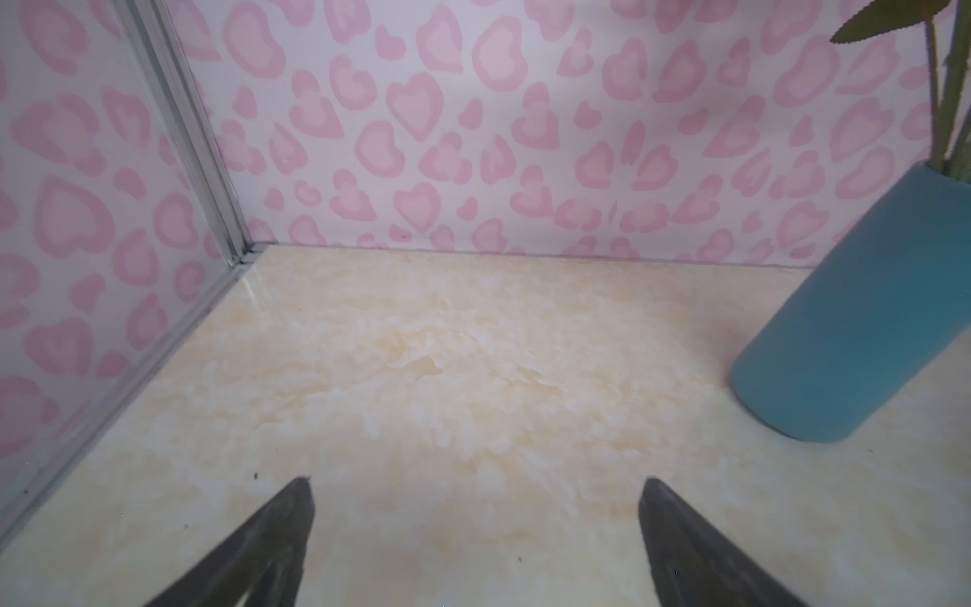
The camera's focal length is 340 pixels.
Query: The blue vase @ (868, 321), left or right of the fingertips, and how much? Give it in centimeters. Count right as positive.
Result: 29.3
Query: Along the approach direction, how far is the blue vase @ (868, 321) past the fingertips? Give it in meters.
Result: 0.152
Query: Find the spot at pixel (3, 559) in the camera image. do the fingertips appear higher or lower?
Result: higher
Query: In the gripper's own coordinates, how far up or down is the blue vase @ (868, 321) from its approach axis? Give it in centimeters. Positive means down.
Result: 3.5
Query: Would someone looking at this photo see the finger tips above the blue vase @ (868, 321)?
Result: no
